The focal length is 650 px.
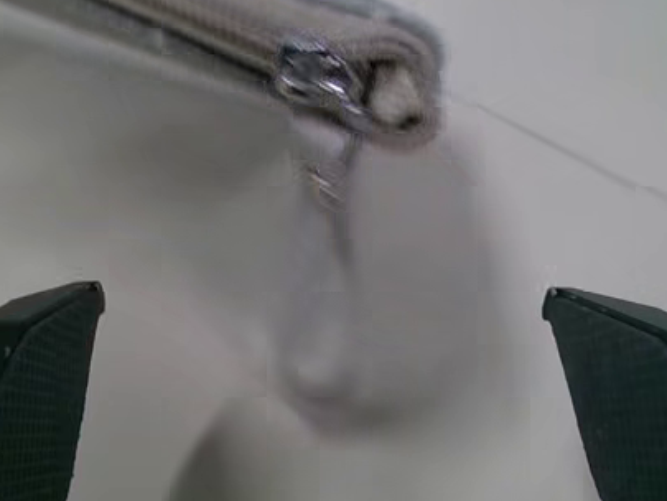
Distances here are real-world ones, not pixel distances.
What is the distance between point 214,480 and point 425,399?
0.045 meters

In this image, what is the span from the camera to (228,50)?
10.6 cm

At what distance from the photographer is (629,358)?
8.5 cm

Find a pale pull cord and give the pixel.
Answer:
[320,284]

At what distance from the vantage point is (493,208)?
0.640 ft

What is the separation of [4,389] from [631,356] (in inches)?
2.90

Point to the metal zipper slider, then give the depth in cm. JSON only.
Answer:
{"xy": [317, 71], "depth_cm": 10.2}

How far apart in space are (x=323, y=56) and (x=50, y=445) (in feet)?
0.223

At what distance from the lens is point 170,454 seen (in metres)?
0.110

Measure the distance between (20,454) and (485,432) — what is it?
8.7 centimetres

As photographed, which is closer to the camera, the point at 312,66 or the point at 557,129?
the point at 312,66

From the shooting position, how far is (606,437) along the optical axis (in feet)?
0.290

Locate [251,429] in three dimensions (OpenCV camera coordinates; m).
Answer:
(-0.015, 0.033, 0.118)

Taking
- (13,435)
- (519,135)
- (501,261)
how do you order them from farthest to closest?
(519,135), (501,261), (13,435)

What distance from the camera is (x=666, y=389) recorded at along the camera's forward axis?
0.077 meters

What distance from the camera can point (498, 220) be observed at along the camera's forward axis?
0.626ft

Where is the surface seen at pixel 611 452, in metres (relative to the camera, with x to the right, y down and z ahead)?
(0.035, 0.026, 0.087)

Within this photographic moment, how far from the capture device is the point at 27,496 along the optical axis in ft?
0.220

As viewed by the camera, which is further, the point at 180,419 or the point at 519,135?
the point at 519,135
